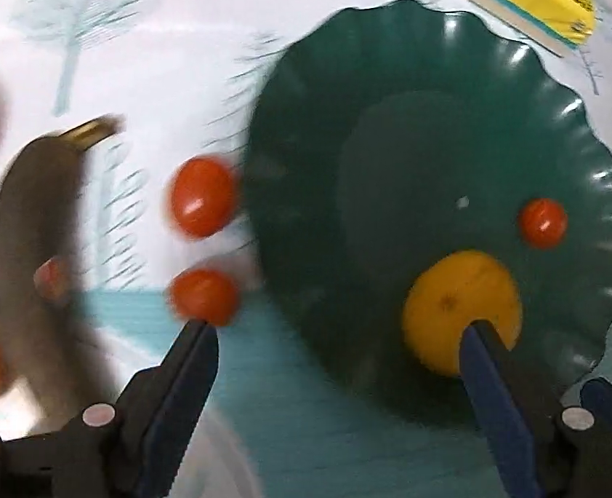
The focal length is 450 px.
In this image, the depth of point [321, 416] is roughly 20 cm.
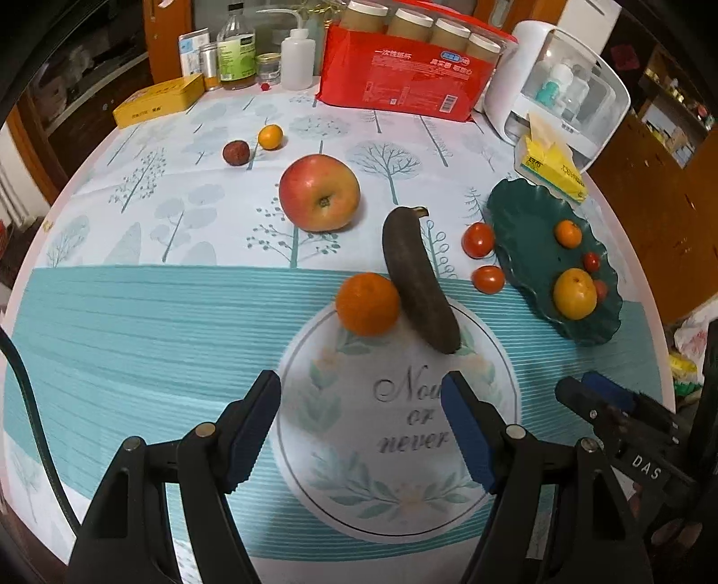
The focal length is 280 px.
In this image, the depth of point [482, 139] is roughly 40 cm.
